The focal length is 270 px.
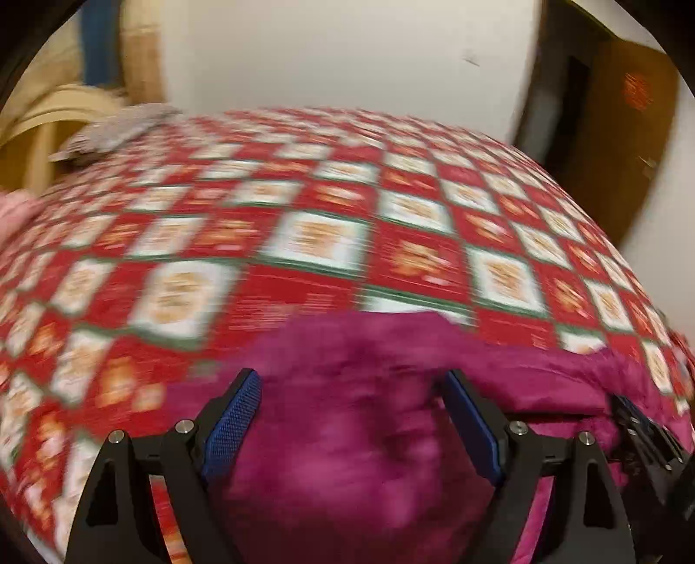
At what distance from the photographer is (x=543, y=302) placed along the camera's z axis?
0.218 meters

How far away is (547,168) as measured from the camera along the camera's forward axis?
255.5 cm

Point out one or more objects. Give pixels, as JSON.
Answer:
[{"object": "cream headboard", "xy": [52, 126]}]

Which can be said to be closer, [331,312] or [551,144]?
[331,312]

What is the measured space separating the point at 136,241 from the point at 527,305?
0.434m

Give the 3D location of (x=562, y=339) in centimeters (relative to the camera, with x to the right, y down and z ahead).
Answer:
(19.7, 3.7, 18.9)

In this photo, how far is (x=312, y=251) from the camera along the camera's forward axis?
0.749 feet

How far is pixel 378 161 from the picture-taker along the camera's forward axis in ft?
1.322

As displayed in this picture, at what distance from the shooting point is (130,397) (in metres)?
0.131

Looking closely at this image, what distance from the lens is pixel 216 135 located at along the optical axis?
0.530m

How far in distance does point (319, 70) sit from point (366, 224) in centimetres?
165.1

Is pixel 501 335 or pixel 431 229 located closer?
pixel 501 335

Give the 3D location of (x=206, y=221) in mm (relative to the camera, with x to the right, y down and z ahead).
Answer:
(-161, -88, 261)

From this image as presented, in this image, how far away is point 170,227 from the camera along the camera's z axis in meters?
0.258

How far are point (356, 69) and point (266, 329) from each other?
5.794 ft

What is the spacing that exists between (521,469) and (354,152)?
0.488 m

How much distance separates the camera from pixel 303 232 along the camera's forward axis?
0.247 m

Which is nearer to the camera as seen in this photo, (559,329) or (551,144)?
(559,329)
